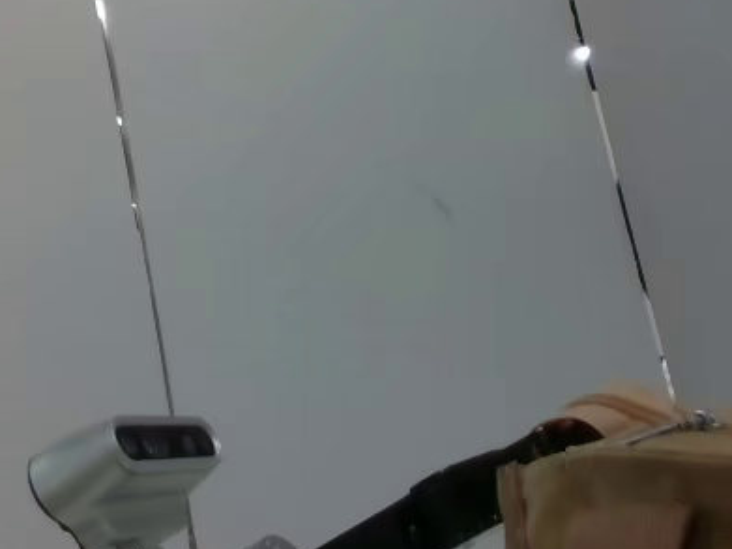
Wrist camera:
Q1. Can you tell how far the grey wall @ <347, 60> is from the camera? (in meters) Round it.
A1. Roughly 0.92 m from the viewpoint.

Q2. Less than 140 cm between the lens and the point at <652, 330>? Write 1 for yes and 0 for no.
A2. 1

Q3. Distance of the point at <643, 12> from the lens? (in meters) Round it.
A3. Somewhere near 0.93 m.

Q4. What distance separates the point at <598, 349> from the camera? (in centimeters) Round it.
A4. The point at <598, 349> sits about 93 cm away.

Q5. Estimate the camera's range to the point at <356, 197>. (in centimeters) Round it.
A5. The camera is 90 cm from the point at <356, 197>.

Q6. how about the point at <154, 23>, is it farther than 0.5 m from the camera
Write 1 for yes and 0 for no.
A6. 1

